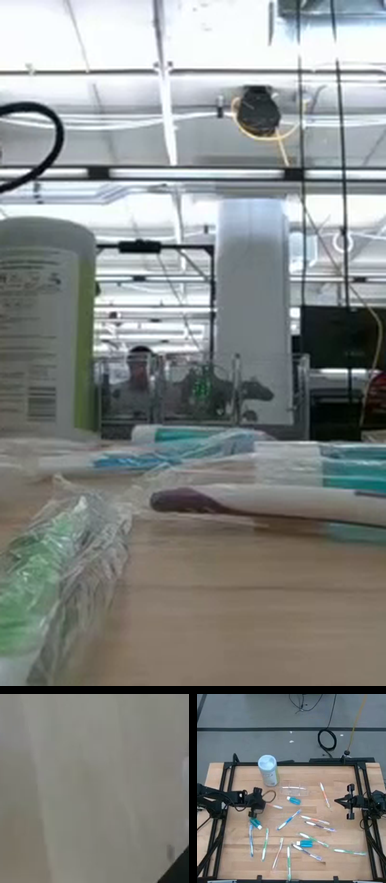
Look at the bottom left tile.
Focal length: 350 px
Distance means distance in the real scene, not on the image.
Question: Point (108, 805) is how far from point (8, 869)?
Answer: 0.063 m

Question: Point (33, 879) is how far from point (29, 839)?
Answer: 0.017 m

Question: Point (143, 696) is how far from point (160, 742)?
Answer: 0.018 m

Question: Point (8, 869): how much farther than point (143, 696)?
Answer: 0.044 m

